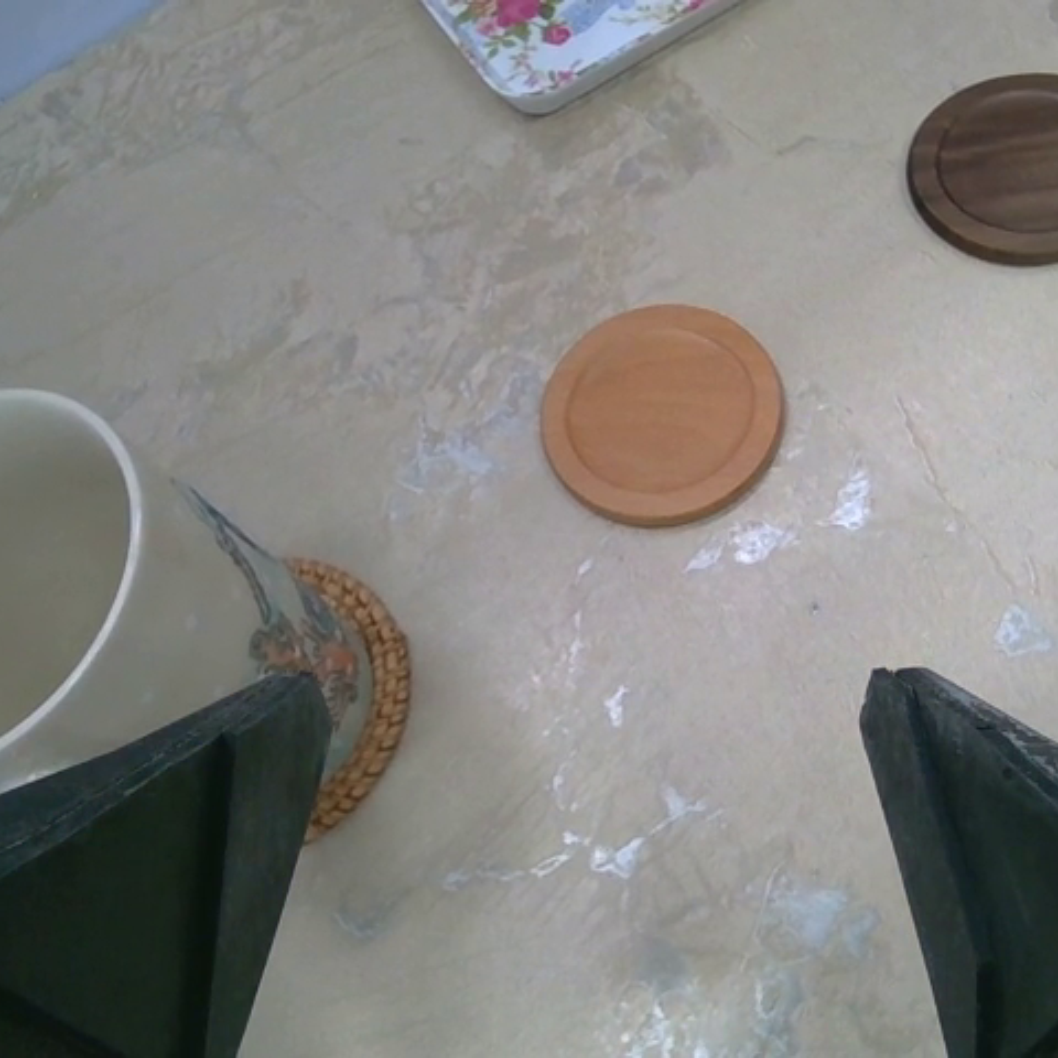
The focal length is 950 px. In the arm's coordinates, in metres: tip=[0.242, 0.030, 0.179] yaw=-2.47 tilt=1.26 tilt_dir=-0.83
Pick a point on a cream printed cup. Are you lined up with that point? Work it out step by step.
Cream printed cup: at (20, 605)
Going straight down, the gripper lands at: (728, 831)
Offset right in the image ≈ -0.182 m
Offset up in the image ≈ 0.051 m
Image right, in the arm's axes = (cos(yaw), sin(yaw)) = (cos(-2.47), sin(-2.47)) = (-0.783, -0.622)
Image up, in the arm's axes = (-sin(yaw), cos(yaw)) = (0.622, -0.783)
Move = offset right · image right + offset up · image up = -0.182 · (-0.783, -0.622) + 0.051 · (0.622, -0.783) = (0.174, 0.073) m
New position = tip + move = (0.242, 0.030) + (0.174, 0.073) = (0.416, 0.103) m
Distance to move = √(0.174² + 0.073²) = 0.189 m
Lined up (within 0.02 m)? 0.189 ≥ 0.02, so no
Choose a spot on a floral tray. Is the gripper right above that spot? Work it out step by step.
Floral tray: at (534, 49)
Going straight down, the gripper lands at: (728, 831)
Offset right in the image ≈ -0.076 m
Offset up in the image ≈ 0.345 m
Image right, in the arm's axes = (cos(yaw), sin(yaw)) = (cos(-2.47), sin(-2.47)) = (-0.783, -0.622)
Image up, in the arm's axes = (-sin(yaw), cos(yaw)) = (0.622, -0.783)
Move = offset right · image right + offset up · image up = -0.076 · (-0.783, -0.622) + 0.345 · (0.622, -0.783) = (0.274, -0.223) m
New position = tip + move = (0.242, 0.030) + (0.274, -0.223) = (0.516, -0.193) m
Distance to move = √(0.274² + (-0.223)²) = 0.353 m
Lined up (within 0.02 m)? 0.353 ≥ 0.02, so no
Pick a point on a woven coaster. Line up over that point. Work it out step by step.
Woven coaster: at (391, 666)
Going straight down, the gripper lands at: (728, 831)
Offset right in the image ≈ -0.116 m
Offset up in the image ≈ 0.056 m
Image right, in the arm's axes = (cos(yaw), sin(yaw)) = (cos(-2.47), sin(-2.47)) = (-0.783, -0.622)
Image up, in the arm's axes = (-sin(yaw), cos(yaw)) = (0.622, -0.783)
Move = offset right · image right + offset up · image up = -0.116 · (-0.783, -0.622) + 0.056 · (0.622, -0.783) = (0.126, 0.028) m
New position = tip + move = (0.242, 0.030) + (0.126, 0.028) = (0.368, 0.058) m
Distance to move = √(0.126² + 0.028²) = 0.129 m
Already lined up (within 0.02 m)? 0.129 ≥ 0.02, so no
